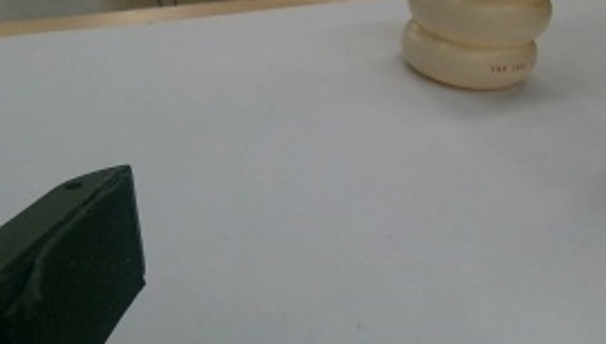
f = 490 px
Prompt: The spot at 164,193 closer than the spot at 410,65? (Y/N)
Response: Y

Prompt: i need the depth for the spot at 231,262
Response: 20.3 centimeters

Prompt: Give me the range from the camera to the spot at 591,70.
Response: 39.7 centimeters

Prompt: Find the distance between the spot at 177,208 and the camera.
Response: 22.9 centimeters

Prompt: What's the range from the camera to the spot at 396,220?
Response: 23.0 centimeters

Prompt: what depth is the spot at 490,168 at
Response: 26.9 centimeters

